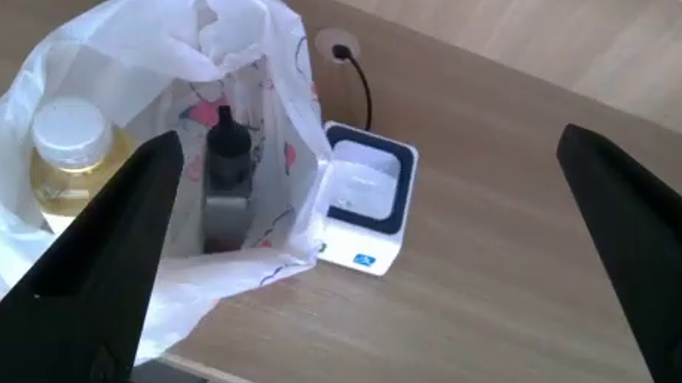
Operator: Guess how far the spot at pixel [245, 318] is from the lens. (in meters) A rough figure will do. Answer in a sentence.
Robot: I'd say 0.40 meters.
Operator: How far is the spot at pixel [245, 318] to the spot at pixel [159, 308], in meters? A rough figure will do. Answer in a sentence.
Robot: The distance is about 0.09 meters.
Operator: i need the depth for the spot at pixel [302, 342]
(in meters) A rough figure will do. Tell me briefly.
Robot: 0.41 meters or so.
